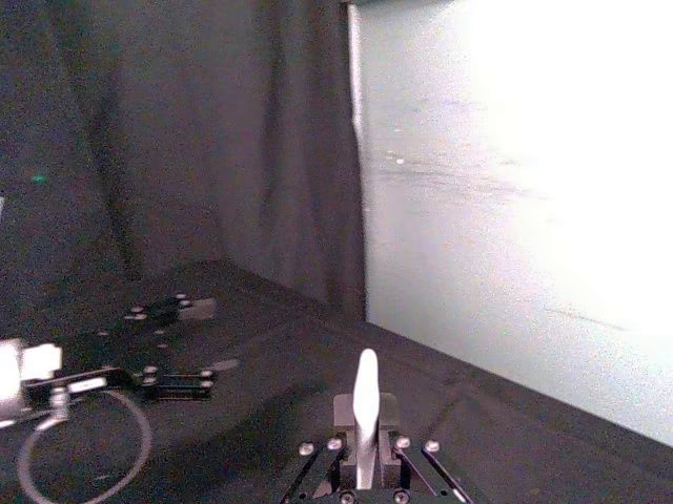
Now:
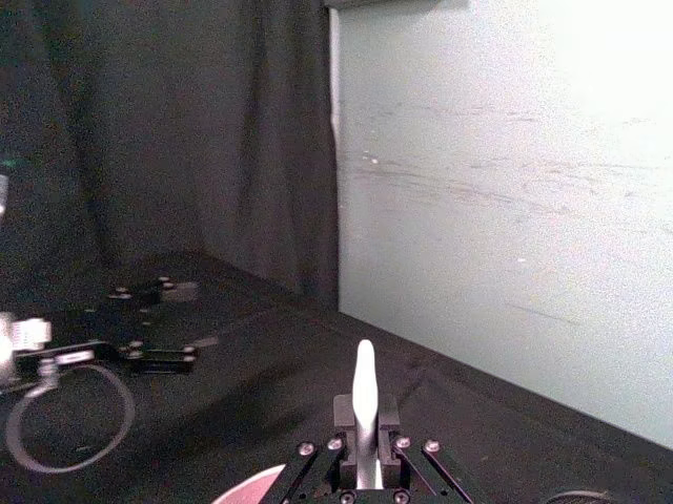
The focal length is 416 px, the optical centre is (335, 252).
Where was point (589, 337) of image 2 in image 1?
[639, 346]
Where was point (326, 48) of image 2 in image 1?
[346, 46]
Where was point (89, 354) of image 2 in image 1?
[102, 381]
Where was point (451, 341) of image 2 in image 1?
[485, 348]
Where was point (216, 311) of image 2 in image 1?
[238, 324]
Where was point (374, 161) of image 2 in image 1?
[400, 161]
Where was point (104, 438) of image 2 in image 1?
[122, 468]
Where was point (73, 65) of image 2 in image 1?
[90, 78]
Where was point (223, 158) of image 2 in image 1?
[243, 164]
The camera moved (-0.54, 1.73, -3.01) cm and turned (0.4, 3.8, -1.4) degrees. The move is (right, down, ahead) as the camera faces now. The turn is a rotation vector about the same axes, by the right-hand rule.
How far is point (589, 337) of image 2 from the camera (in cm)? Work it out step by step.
Match in image 1: (639, 346)
Lens distortion: small
Corrected for the turn = (639, 346) rotated by (-0.4, -3.8, 1.4) degrees = (597, 352)
Parallax in y = 352 - 337 = 15 px
Pixels from centre = 352 - 252 = 100 px
Depth = (focal length × move down - pixels from centre × move ahead) / parallax = (416 × 1.73 - 100 × (-3.01)) / 15 = (719.68 - (-301)) / 15 = 1020.68 / 15 = 68.0 cm
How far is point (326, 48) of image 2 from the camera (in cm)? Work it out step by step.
Match in image 1: (346, 46)
Lens distortion: small
Corrected for the turn = (346, 46) rotated by (-0.4, -3.8, 1.4) degrees = (323, 50)
Parallax in x = 323 - 326 = -3 px, too small to triangulate
Estimated depth ≈ 83.5 cm
